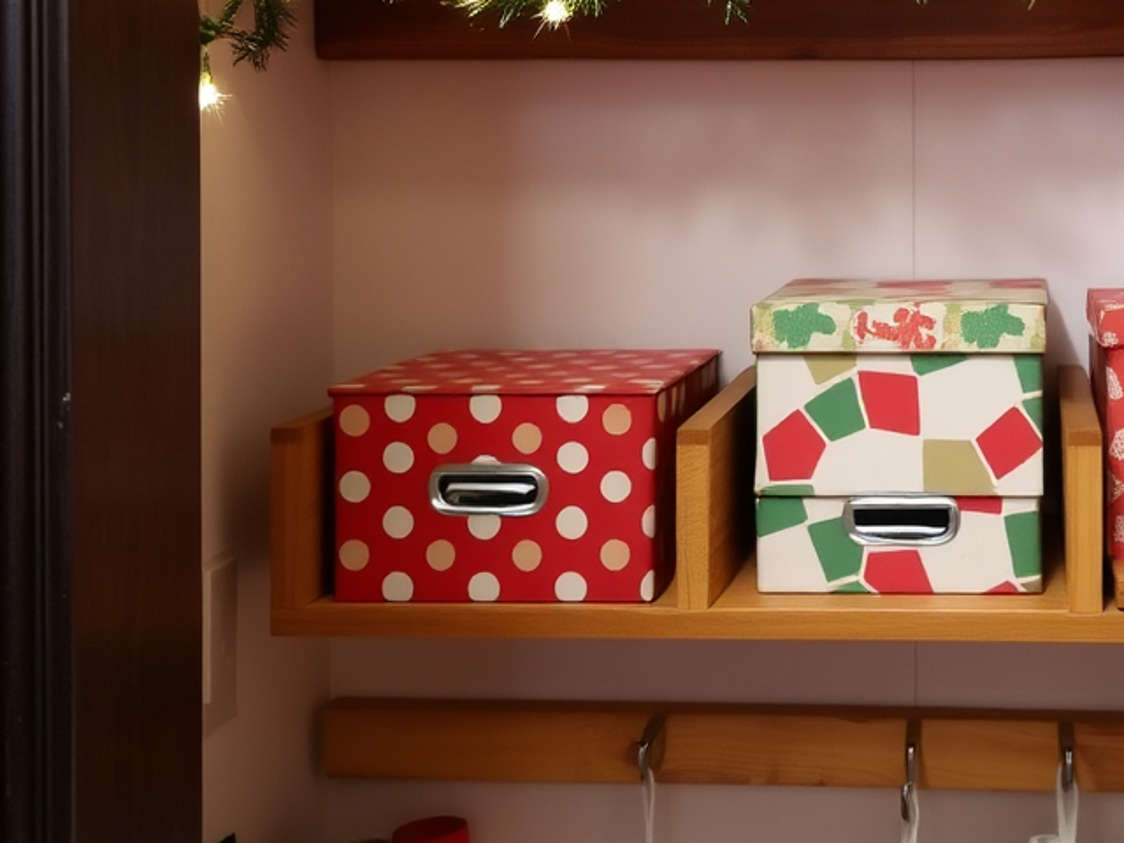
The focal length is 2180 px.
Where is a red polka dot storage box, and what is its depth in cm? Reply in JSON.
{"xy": [513, 475], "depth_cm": 158.1}
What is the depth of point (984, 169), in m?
1.807
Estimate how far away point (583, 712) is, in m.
1.809
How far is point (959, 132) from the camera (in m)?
1.808
